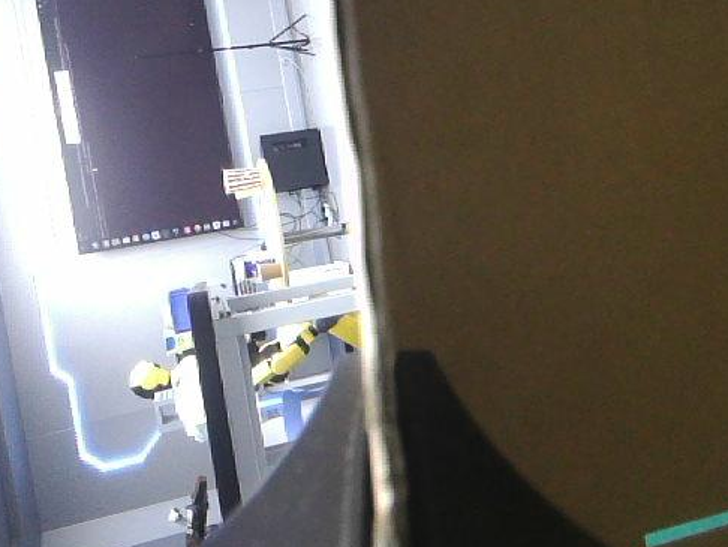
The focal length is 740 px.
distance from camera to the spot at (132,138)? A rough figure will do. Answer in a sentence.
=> The depth of the spot at (132,138) is 553cm.
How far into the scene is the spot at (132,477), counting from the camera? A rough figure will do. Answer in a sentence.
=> The camera sees the spot at (132,477) at a depth of 592cm.
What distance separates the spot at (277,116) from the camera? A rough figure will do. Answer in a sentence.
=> The depth of the spot at (277,116) is 583cm.
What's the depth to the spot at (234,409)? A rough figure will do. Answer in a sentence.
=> Looking through the camera, the spot at (234,409) is about 182cm away.
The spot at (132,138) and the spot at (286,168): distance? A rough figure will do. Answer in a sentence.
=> distance from the spot at (132,138) to the spot at (286,168) is roughly 116cm
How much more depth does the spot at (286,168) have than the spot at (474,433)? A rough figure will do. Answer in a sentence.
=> Along the optical axis, the spot at (286,168) is offset behind the spot at (474,433) by 571cm.
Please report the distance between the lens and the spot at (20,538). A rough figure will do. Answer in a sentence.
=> In this image, the depth of the spot at (20,538) is roughly 540cm.
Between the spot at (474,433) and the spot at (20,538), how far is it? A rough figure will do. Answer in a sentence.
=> The actual distance between the spot at (20,538) and the spot at (474,433) is close to 609cm.
